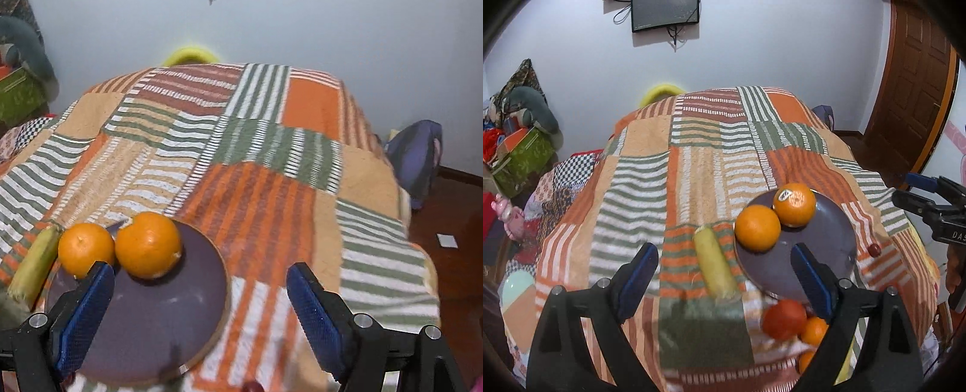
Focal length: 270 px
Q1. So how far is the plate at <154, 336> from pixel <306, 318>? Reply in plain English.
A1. About 7.0 in, straight-line.

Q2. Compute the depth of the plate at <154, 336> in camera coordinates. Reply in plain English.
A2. Somewhere near 8.2 in.

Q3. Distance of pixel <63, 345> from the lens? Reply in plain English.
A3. 2.2 in.

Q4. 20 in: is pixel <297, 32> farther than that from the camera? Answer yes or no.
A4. yes

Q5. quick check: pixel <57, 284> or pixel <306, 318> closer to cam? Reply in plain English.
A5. Pixel <306, 318> sits closer.

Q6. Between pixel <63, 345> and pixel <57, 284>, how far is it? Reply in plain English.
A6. Approximately 9.2 in.

